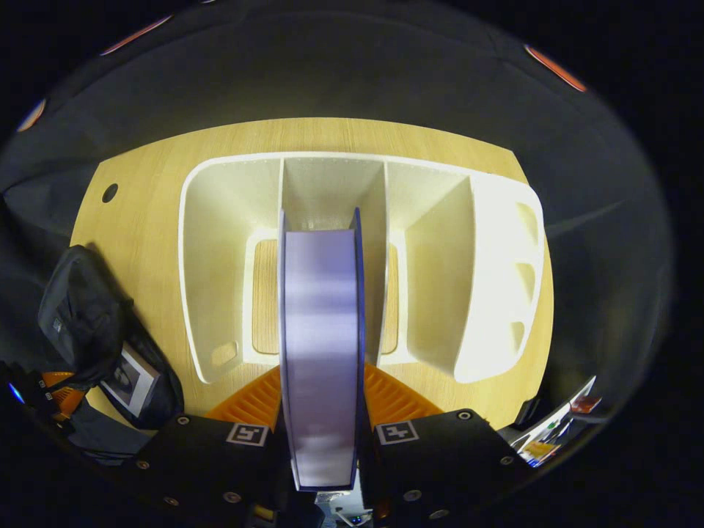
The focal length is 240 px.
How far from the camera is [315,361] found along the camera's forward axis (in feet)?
0.318

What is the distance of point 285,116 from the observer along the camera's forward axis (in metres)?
0.350

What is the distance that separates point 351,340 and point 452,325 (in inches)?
5.95

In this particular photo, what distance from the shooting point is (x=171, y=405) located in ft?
0.786

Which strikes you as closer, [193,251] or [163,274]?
[193,251]

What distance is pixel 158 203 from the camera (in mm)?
311

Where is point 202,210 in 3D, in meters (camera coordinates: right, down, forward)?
(-0.137, -0.058, 0.182)

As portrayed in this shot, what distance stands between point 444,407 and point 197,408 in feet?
1.415

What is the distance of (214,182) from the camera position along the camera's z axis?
0.168m

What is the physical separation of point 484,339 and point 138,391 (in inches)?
19.51

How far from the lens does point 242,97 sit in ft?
0.863

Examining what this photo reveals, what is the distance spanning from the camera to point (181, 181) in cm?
32.3

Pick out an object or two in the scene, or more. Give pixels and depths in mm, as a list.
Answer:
- book [322, 345]: 99 mm

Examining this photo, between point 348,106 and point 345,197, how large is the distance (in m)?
0.258

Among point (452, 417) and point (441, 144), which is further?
point (441, 144)

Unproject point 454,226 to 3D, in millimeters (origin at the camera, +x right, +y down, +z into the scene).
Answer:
(102, -41, 215)

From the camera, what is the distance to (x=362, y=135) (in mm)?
377

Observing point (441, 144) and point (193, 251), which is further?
point (441, 144)
